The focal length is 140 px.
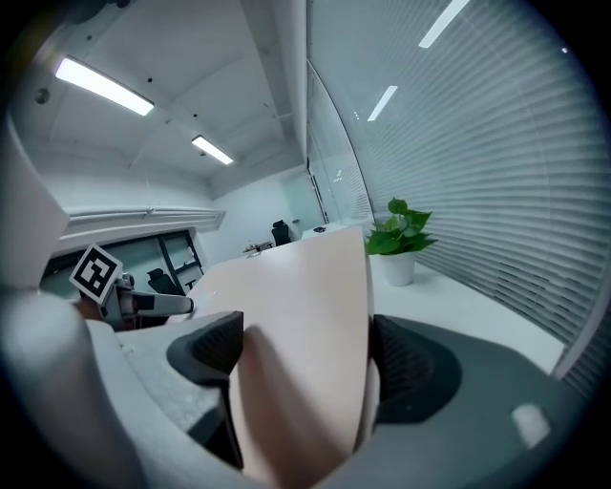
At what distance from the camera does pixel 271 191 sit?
4057 mm

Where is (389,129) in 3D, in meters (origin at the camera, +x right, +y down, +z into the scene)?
(0.360, -0.504, 0.475)

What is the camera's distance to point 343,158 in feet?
3.661

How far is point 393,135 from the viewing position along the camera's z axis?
468 millimetres

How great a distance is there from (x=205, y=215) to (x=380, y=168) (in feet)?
14.359

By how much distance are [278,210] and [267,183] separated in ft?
2.865

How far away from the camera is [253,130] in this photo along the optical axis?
2.869m

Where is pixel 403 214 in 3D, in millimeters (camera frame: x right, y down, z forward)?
(233, -74, 305)

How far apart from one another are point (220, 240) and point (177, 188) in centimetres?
202.0

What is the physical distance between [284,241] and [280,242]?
0.120 metres

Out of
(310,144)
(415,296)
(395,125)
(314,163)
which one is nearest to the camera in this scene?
(415,296)

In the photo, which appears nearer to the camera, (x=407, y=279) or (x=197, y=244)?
(x=407, y=279)

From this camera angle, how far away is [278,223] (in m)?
4.111

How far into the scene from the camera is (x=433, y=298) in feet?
0.785

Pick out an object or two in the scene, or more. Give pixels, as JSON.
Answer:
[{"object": "folder", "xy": [305, 335]}]

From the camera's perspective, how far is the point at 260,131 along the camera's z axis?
118.28 inches

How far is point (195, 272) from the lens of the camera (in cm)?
324.1

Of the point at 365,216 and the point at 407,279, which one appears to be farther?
the point at 365,216
